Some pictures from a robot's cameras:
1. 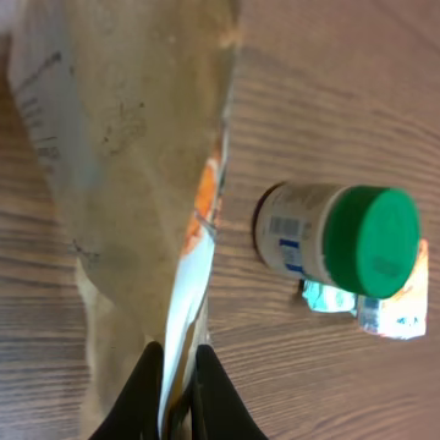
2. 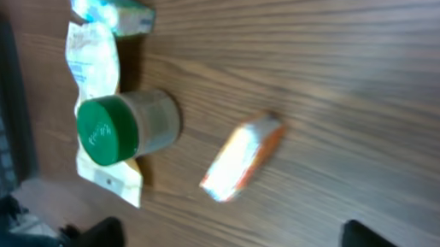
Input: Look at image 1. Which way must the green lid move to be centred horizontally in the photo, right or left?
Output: left
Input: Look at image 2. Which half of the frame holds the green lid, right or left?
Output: left
